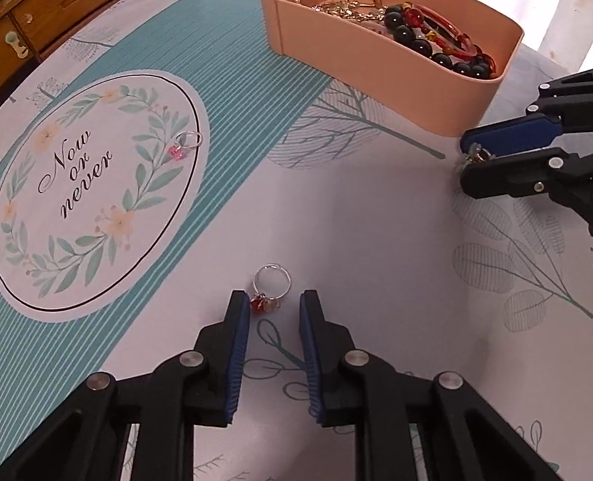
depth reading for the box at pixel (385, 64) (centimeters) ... 15
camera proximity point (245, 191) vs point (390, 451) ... point (390, 451)
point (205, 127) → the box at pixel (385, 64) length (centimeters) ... 11
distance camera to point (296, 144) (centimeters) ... 16
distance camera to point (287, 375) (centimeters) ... 12
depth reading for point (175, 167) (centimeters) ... 16
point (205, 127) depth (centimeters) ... 17
